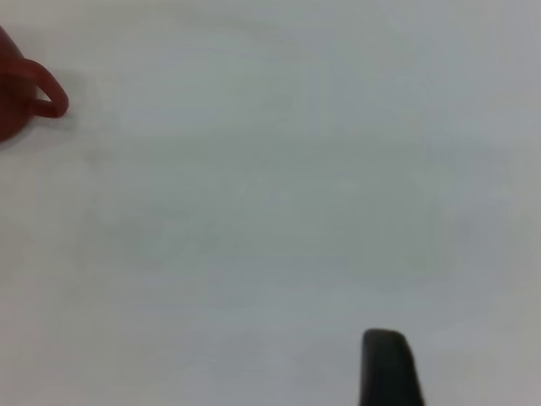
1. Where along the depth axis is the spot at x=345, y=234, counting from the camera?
52.1cm.
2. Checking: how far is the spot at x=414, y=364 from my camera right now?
47.5cm.
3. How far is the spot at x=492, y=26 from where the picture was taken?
61.2cm.
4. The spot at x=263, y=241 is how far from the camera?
52.1cm.
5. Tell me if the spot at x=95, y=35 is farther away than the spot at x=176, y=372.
Yes.
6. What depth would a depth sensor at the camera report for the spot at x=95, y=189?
54.5cm.
